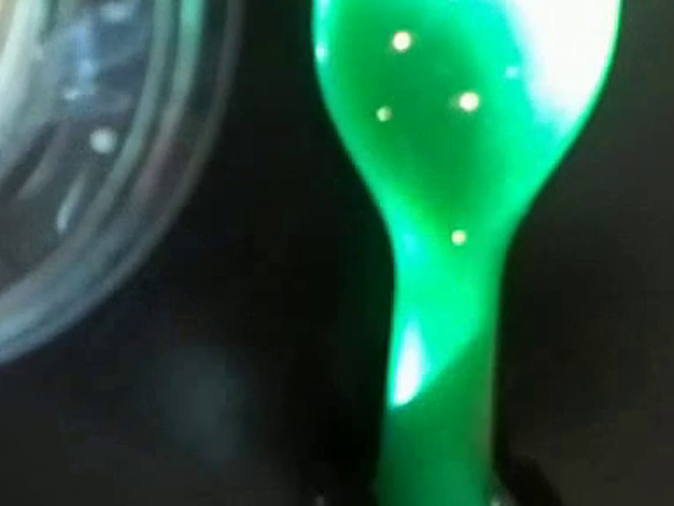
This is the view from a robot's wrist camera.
Going straight from the surface at [282, 426] to the surface at [205, 102] covers 4 cm.
The vector from the surface at [51, 491] to the surface at [384, 445] has a length of 5 cm.
Measured from the camera, the surface at [522, 153] is 15 cm away.
The range from the camera to the surface at [282, 426] is 17 cm.
Of the surface at [342, 429] and the surface at [459, 41], the one in front from the camera's view is the surface at [459, 41].
In camera coordinates, the surface at [205, 102] has a depth of 16 cm.
Looking through the camera, the surface at [51, 491] is about 17 cm away.
Seen from the camera, the surface at [384, 445] lies at a depth of 17 cm.
